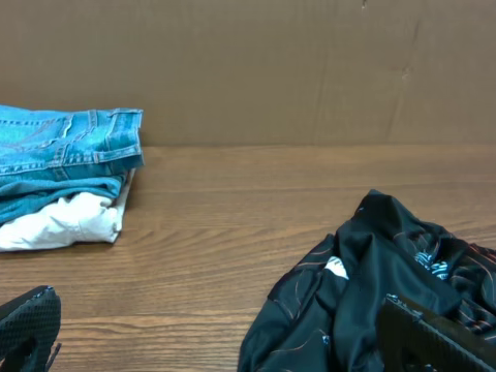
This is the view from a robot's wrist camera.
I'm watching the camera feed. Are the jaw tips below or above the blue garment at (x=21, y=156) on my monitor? below
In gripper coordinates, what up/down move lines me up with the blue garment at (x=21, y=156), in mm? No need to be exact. 67 millimetres down
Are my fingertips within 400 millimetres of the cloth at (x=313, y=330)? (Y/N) Y
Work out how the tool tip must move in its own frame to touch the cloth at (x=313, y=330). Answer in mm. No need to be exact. 73 millimetres to the right, 145 millimetres down, 117 millimetres forward
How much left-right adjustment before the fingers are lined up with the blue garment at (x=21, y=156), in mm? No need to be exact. 235 millimetres to the left
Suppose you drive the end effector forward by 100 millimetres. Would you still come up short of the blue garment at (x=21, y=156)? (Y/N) Y
